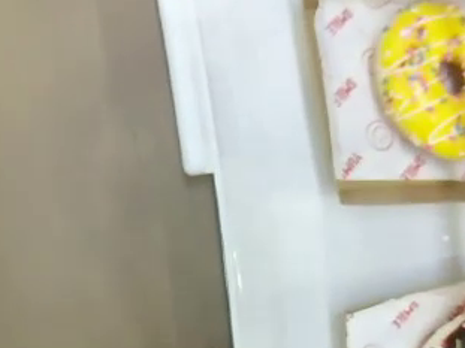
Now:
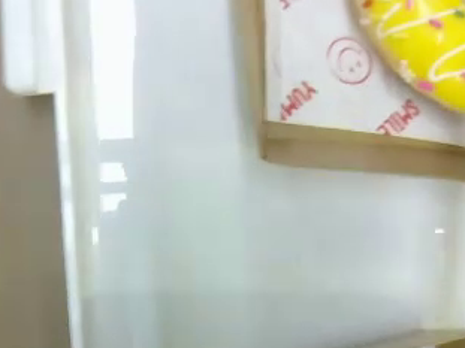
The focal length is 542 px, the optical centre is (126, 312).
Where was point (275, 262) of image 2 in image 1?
[348, 267]
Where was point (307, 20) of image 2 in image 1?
[352, 112]
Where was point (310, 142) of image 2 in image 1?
[363, 190]
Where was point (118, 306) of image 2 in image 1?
[256, 305]
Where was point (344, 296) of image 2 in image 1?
[392, 284]
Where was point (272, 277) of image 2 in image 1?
[348, 277]
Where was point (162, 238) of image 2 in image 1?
[279, 258]
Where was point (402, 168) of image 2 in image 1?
[419, 199]
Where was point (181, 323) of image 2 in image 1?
[295, 312]
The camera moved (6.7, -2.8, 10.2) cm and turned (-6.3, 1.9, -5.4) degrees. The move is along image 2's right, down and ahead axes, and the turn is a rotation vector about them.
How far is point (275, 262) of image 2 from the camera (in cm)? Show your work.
Same point in image 1: (348, 267)
Lens distortion: too large to triangulate
Estimated depth ≈ 19.1 cm
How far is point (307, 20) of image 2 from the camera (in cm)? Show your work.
Same point in image 1: (352, 112)
Lens distortion: too large to triangulate
Estimated depth ≈ 16.4 cm
